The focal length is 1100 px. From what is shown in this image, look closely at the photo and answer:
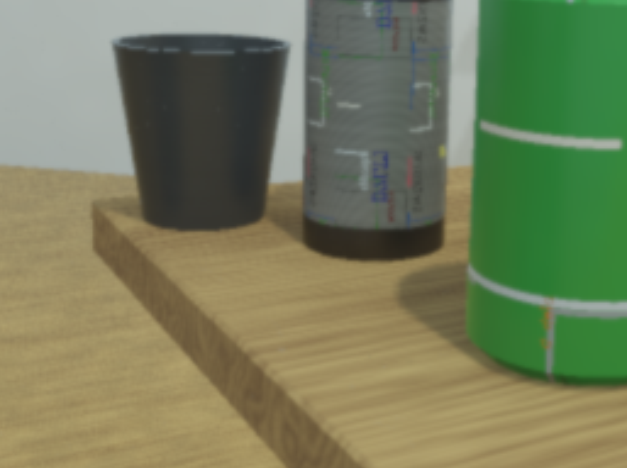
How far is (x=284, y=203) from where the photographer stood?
595 millimetres

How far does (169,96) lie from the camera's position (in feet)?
1.693

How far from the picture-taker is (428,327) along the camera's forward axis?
0.416m

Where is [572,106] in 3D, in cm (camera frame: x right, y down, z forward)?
(8.0, -4.0, 33.3)

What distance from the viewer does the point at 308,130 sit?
500mm

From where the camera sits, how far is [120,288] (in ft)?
8.014

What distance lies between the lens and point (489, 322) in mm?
372

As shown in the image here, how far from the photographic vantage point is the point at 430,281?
0.468m

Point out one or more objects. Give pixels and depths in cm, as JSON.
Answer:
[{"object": "bottle", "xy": [376, 59], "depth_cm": 47.0}, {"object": "cup", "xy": [201, 125], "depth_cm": 52.0}, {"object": "jar", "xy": [591, 154], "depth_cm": 33.5}]

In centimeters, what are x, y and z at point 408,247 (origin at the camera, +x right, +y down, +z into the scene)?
(4.3, 0.6, 49.6)

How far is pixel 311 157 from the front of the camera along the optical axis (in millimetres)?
500
